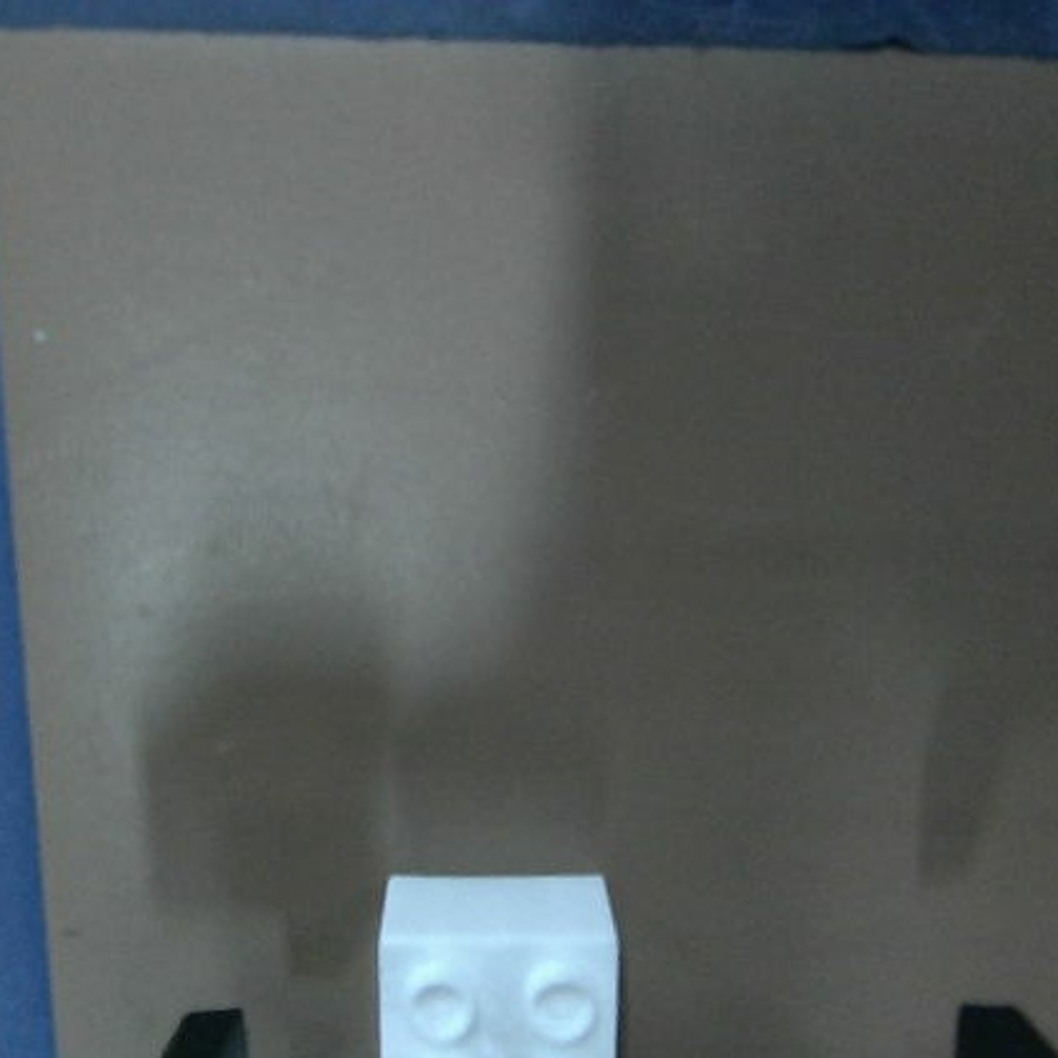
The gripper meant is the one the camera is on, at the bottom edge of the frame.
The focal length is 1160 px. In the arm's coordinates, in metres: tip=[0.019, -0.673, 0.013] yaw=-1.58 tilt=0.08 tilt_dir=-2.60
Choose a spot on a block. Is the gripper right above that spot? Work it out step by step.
Block: pixel (498, 1046)
Going straight down, the gripper lands at: (606, 1020)
Error right in the image ≈ -0.015 m
Error up in the image ≈ -0.004 m
Image right, in the arm's axes = (cos(yaw), sin(yaw)) = (cos(-1.58), sin(-1.58)) = (-0.009, -1.000)
Image up, in the arm's axes = (-sin(yaw), cos(yaw)) = (1.000, -0.009)
Move = error right × image right + error up × image up = -0.015 × (-0.009, -1.000) + (-0.004) × (1.000, -0.009) = (-0.004, 0.015) m
New position = tip + move = (0.019, -0.673) + (-0.004, 0.015) = (0.015, -0.658) m
Distance to move = √((-0.004)² + 0.015²) = 0.016 m
Lined up (within 0.02 m)? 0.016 < 0.02, so yes
